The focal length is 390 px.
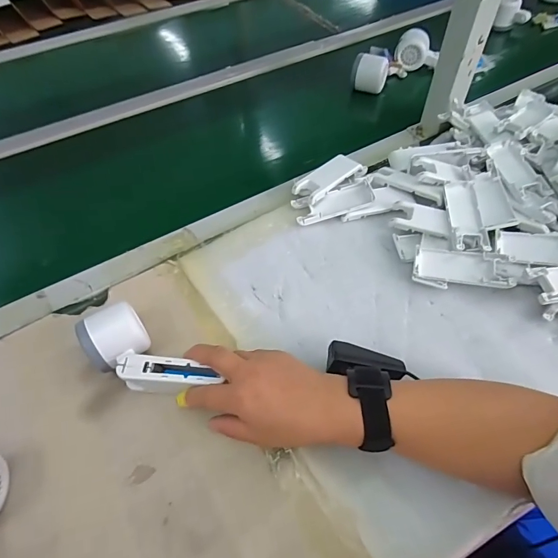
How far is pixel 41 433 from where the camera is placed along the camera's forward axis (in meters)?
0.373

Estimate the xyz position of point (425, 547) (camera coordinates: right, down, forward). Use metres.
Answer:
(0.119, 0.217, 0.315)

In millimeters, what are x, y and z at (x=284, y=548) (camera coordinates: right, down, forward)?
(5, 219, 316)

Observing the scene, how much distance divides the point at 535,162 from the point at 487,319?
24.4 centimetres

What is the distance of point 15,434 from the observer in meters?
0.371

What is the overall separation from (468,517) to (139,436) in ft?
0.973

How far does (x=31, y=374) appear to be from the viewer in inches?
15.86

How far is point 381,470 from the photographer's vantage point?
344 mm

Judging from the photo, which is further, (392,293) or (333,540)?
(392,293)

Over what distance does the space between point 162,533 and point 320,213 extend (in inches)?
14.67

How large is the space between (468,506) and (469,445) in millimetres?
63

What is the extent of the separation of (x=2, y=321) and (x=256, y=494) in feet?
1.110

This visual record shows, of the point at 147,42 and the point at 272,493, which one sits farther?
the point at 147,42

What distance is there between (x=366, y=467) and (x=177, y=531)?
0.168m

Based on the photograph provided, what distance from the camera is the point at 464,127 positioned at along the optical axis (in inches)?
21.65

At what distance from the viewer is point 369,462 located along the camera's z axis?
1.137 feet

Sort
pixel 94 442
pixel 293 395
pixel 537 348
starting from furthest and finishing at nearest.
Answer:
pixel 537 348, pixel 94 442, pixel 293 395

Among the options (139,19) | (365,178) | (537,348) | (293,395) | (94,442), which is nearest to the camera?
(293,395)

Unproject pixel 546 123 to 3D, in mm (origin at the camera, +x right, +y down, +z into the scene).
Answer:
(360, -210, 523)

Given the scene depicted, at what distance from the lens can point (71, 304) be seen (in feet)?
1.466

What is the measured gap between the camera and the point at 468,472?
30.9 centimetres

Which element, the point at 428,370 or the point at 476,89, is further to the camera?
the point at 476,89

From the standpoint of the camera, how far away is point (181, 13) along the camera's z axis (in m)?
0.903
